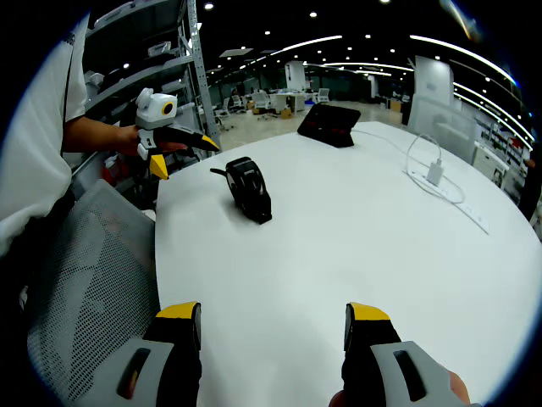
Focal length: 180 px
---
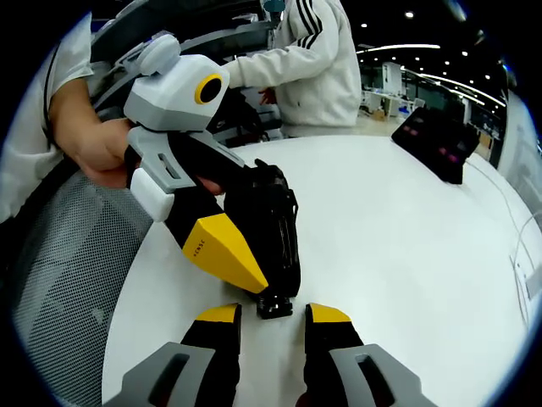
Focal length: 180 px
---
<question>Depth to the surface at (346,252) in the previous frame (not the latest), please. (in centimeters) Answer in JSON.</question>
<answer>{"answer_cm": 22.0}</answer>
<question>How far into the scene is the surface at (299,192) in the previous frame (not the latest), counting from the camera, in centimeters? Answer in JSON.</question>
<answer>{"answer_cm": 33.1}</answer>
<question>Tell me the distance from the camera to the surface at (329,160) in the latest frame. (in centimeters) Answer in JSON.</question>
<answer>{"answer_cm": 30.2}</answer>
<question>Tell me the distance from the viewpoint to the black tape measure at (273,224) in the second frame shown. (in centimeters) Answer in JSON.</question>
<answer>{"answer_cm": 11.1}</answer>
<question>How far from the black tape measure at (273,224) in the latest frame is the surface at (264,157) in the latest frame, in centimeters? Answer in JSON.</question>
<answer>{"answer_cm": 27.7}</answer>
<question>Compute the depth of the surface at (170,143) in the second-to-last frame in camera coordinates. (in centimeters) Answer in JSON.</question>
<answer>{"answer_cm": 30.6}</answer>
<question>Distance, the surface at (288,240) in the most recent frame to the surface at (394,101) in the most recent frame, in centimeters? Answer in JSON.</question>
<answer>{"answer_cm": 436.6}</answer>
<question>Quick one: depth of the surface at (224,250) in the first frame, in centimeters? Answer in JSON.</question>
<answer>{"answer_cm": 24.4}</answer>
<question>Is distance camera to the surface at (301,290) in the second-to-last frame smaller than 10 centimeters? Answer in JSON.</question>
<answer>{"answer": false}</answer>
